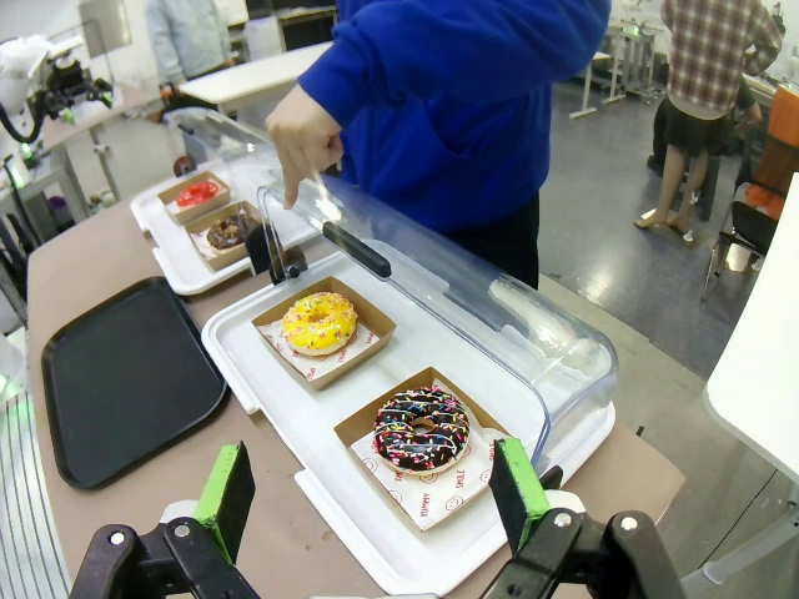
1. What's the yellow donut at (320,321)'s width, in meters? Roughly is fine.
0.09
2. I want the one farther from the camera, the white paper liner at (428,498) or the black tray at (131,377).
black tray
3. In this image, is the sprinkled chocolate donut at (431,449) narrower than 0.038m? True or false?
false
